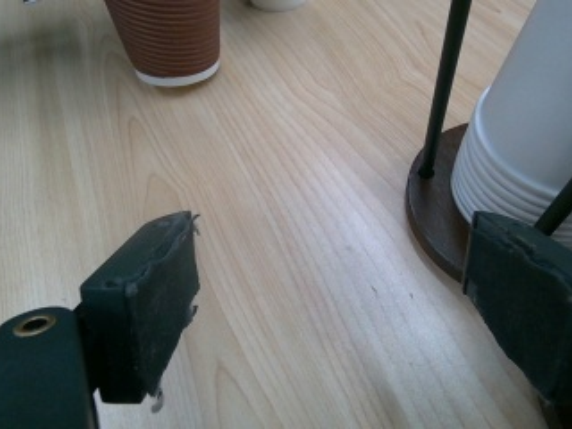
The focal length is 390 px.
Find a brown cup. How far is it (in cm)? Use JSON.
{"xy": [167, 29], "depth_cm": 24.4}
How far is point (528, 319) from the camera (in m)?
0.075
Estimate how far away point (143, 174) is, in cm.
24.3
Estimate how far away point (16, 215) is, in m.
0.236
